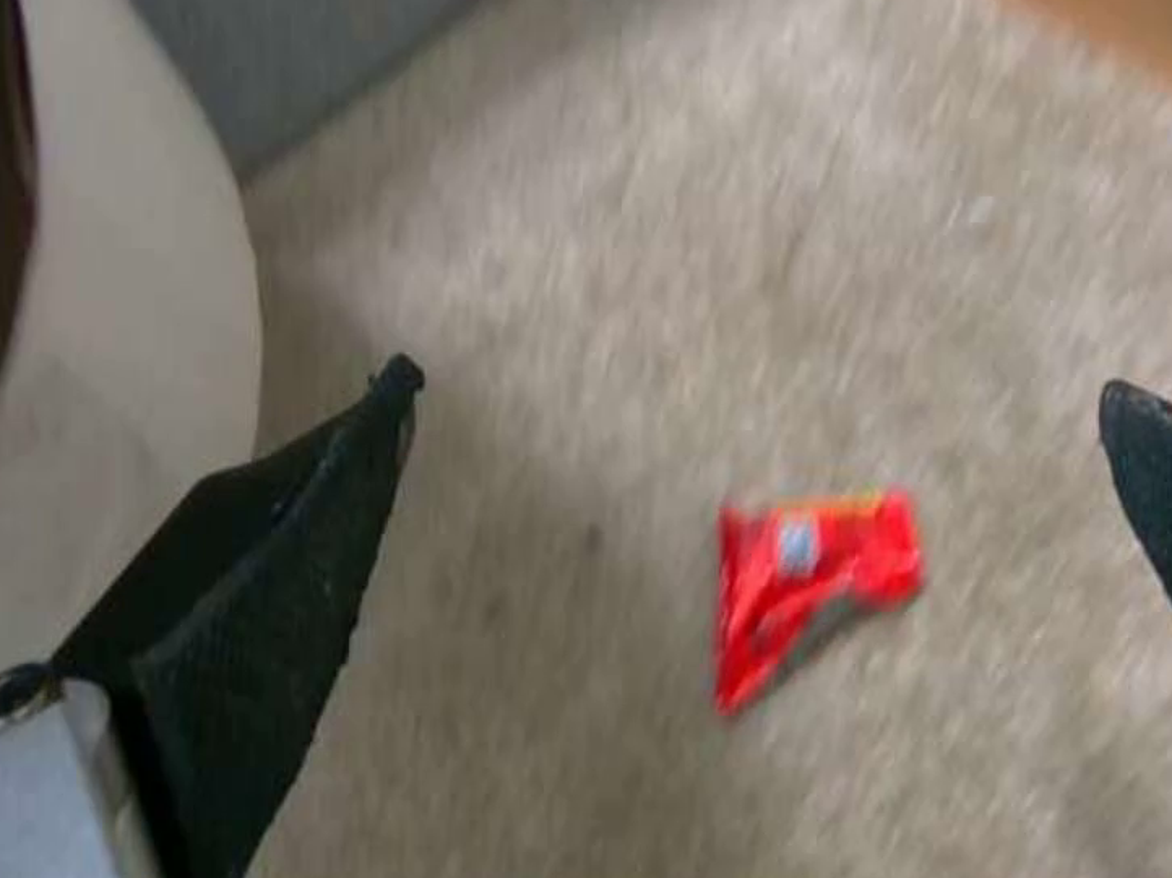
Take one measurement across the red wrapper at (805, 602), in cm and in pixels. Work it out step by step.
Physical size ≈ 6.7 cm
Edges: (717, 612), (917, 590)
Size in the image = sqrt((917 - 717)^2 + (612 - 590)^2) = 201 px
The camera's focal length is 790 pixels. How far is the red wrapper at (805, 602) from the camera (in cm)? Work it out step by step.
Distance = focal length * physical size / size in the image = 790 * 6.7 / 201 = 26.3 cm
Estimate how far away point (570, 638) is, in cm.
26.6
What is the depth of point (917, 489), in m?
0.28
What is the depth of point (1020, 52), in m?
0.38
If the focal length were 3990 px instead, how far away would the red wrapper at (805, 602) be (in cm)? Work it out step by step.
Distance = focal length * physical size / size in the image = 3990 * 6.7 / 201 = 133.0 cm
